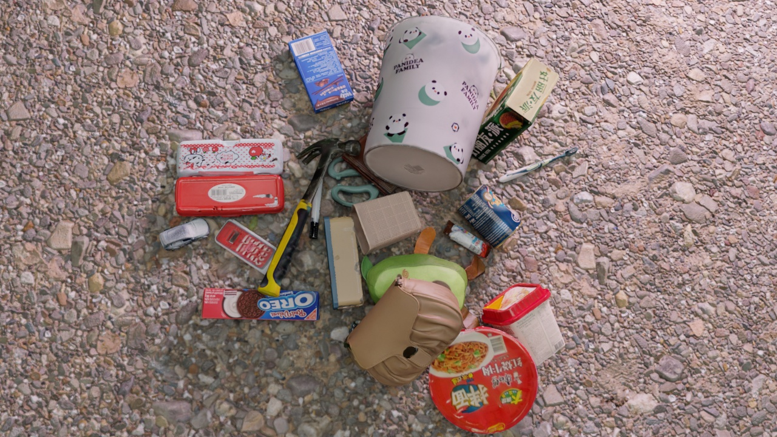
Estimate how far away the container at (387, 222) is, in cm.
105.9
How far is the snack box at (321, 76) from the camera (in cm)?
113.5
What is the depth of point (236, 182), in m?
1.045
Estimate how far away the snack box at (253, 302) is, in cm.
101.5
